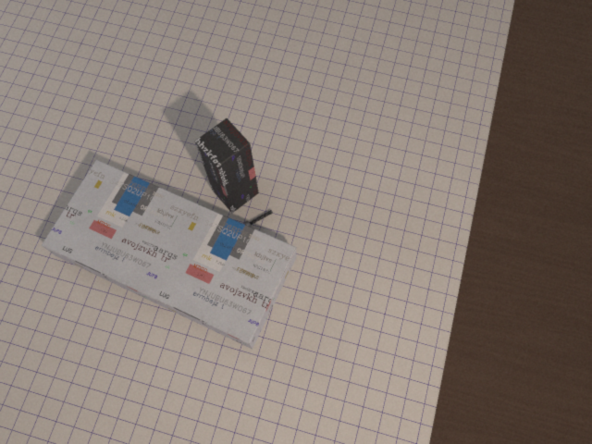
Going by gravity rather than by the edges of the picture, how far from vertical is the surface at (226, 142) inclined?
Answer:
approx. 90°
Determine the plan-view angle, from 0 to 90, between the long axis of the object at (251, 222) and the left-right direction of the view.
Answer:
approx. 31°
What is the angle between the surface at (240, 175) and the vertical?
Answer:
approx. 0°
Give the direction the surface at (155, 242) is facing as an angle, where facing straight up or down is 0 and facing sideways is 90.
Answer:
approx. 0°
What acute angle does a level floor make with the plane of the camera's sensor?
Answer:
approx. 20°
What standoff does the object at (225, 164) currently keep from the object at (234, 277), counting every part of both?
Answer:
approx. 13 millimeters
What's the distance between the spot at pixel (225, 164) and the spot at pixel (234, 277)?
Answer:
approx. 98 millimeters
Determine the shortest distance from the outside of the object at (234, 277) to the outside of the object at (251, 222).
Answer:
approx. 5 millimeters
